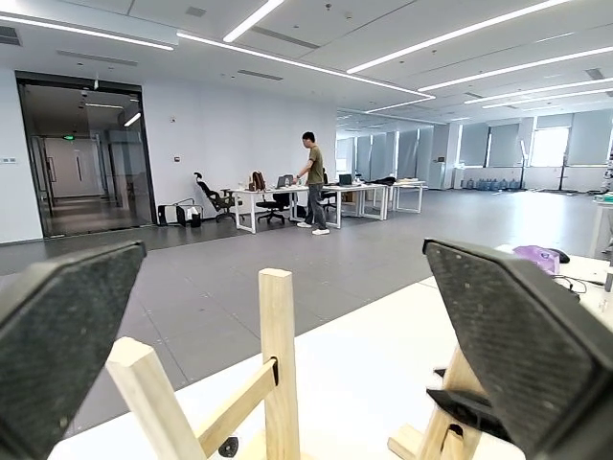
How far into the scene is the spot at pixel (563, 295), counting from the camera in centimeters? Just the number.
6.5
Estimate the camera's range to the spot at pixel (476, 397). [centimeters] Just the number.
24.5
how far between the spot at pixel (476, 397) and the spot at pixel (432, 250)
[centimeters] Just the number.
22.0
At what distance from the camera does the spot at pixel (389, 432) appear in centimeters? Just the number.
40.1
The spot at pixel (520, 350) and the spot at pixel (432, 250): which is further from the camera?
spot at pixel (432, 250)
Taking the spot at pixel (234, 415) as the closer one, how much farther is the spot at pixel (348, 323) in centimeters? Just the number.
43.0
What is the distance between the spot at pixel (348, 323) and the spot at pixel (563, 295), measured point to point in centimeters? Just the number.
63.7
